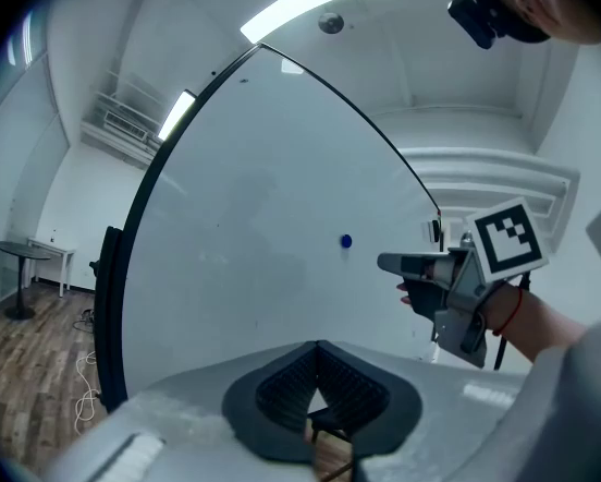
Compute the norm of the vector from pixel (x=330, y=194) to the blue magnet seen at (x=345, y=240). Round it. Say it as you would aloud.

Eleven centimetres

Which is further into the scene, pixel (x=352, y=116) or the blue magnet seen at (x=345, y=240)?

Pixel (x=352, y=116)

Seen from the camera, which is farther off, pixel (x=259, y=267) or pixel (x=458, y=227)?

Pixel (x=458, y=227)

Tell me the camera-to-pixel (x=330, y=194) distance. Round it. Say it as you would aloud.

Thirty-five centimetres

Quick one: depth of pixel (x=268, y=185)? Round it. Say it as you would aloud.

Twenty-eight centimetres

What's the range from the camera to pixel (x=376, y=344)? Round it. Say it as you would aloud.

Thirty-nine centimetres

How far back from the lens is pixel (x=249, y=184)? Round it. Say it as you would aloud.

Twenty-six centimetres

